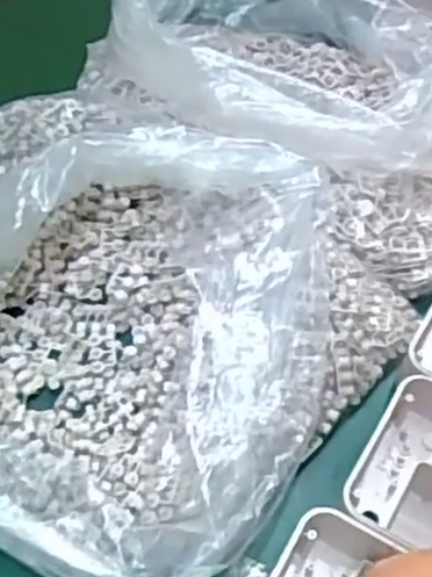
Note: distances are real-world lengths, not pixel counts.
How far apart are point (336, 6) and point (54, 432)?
0.40m

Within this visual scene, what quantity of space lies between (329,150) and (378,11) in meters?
0.18

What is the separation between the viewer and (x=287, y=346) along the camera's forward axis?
1.413 ft

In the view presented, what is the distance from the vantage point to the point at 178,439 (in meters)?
0.44

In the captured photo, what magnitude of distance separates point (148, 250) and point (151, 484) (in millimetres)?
150

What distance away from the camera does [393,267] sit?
520mm

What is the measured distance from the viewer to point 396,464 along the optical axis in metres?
0.46

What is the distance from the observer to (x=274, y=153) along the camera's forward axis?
46.8cm

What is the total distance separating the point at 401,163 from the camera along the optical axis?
51.3 centimetres

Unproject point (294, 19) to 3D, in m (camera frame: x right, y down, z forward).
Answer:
(0.063, -0.214, 0.654)

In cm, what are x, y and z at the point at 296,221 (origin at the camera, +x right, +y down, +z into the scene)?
(4.5, -3.7, 45.0)

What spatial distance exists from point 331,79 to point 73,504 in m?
0.38

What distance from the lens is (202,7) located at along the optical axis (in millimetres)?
608

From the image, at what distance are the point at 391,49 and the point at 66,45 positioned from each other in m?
0.29

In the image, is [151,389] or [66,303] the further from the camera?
[66,303]

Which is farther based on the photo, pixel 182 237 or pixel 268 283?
pixel 182 237

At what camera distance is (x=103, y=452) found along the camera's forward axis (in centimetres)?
43.7

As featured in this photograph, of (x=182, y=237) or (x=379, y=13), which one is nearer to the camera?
(x=182, y=237)

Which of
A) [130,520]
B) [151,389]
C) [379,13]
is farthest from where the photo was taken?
[379,13]

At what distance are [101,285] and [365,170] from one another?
18.4cm

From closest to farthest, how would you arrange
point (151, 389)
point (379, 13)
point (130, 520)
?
point (130, 520)
point (151, 389)
point (379, 13)

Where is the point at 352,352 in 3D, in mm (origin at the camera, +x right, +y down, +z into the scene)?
(80, 37, 472)

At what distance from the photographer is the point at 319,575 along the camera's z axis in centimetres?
42.2
